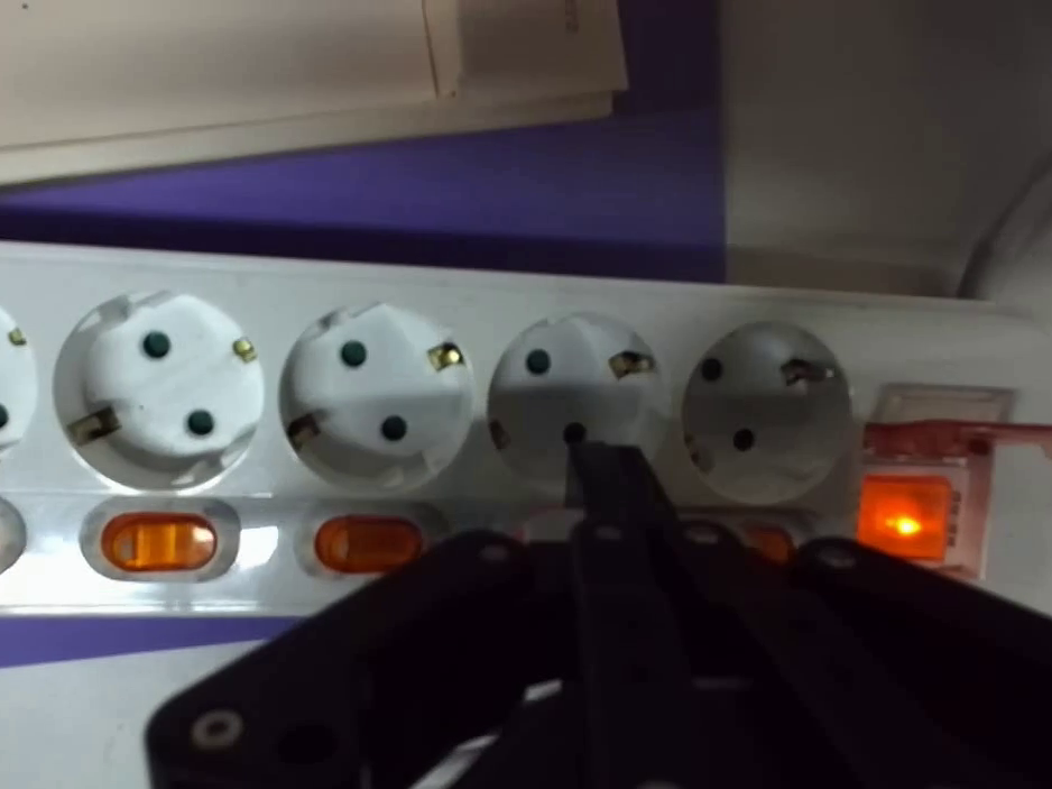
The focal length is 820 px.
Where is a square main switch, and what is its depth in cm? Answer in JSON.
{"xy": [906, 520], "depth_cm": 19.1}
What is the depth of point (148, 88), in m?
0.188
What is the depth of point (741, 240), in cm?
21.6
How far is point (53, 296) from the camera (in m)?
0.155
